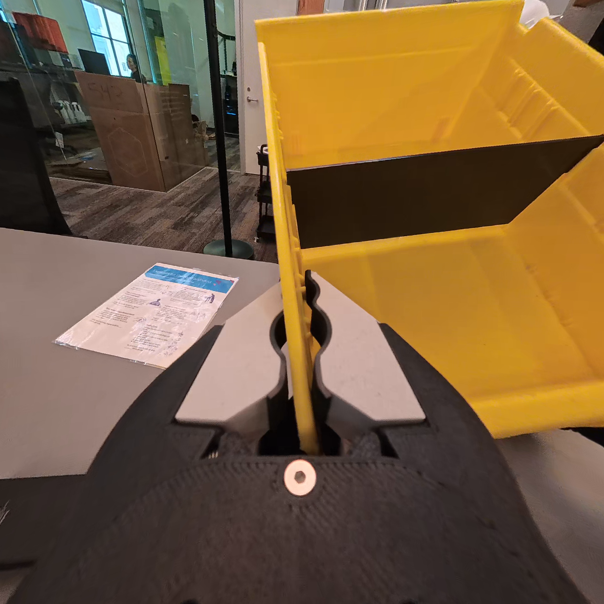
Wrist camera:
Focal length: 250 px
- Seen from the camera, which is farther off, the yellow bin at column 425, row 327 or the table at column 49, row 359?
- The table
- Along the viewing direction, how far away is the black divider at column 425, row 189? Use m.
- 0.173 m
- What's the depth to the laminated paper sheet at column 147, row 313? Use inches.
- 20.1 in
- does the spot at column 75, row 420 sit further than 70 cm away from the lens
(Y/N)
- N
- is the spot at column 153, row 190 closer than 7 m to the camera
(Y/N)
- Y
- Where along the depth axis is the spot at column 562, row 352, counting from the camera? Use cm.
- 17.8 cm
